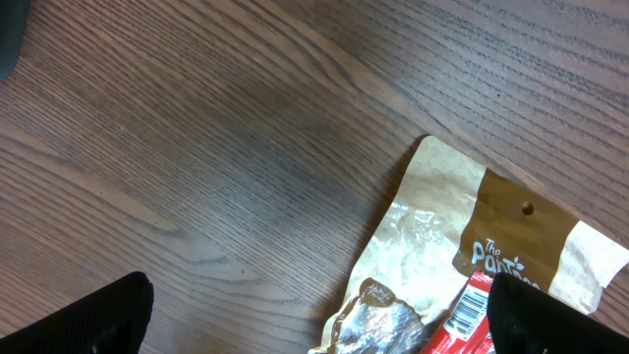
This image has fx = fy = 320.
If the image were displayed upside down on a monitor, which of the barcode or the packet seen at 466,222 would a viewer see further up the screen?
The barcode
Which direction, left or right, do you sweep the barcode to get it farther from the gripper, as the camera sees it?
Right
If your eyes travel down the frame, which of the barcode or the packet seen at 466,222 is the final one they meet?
The barcode
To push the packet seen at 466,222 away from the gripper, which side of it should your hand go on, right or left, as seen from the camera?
Left
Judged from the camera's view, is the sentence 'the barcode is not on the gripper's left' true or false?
True
